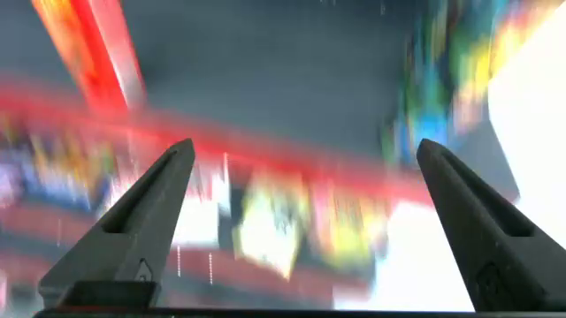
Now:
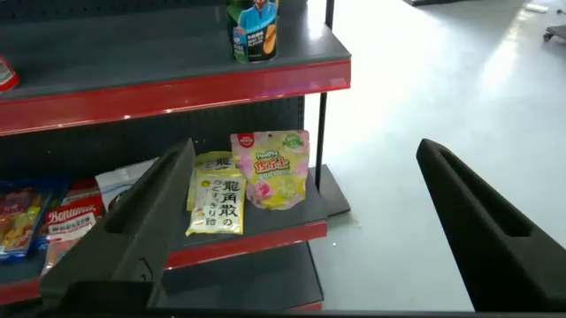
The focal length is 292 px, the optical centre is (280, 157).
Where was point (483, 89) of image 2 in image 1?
out of view
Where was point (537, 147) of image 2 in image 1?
out of view
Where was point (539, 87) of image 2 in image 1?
out of view
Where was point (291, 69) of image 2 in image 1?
hidden
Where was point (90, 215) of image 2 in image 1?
hidden
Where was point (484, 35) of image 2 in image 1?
out of view
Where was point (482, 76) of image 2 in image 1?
out of view
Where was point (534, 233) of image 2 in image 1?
on the gripper
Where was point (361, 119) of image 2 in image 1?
hidden
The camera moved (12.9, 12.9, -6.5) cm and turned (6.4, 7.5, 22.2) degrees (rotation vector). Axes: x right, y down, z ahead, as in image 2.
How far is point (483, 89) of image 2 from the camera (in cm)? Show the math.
In image 1: out of view, so can't triangulate
Depth by eye: about 216.5 cm
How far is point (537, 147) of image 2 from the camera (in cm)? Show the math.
In image 1: out of view, so can't triangulate
Depth by eye: about 175.5 cm
